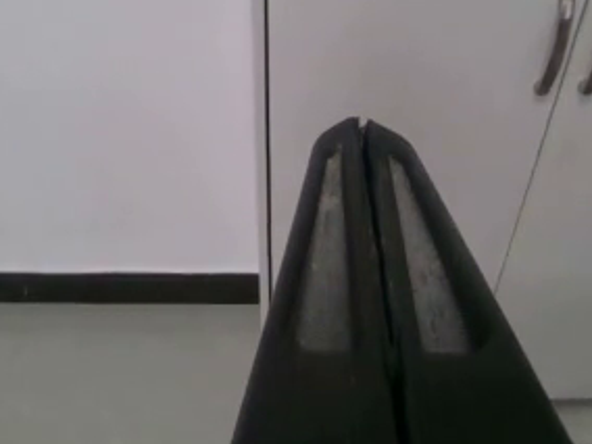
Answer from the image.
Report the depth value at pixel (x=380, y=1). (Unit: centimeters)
Depth: 44.2 cm.

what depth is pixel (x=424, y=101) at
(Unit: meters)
Its depth is about 0.501 m.

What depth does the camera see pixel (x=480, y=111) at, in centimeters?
Around 51.1 cm.

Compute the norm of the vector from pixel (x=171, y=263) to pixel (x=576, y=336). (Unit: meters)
It's about 0.539 m.

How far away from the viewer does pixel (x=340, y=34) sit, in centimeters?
45.7 cm, roughly.

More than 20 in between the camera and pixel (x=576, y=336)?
Yes.

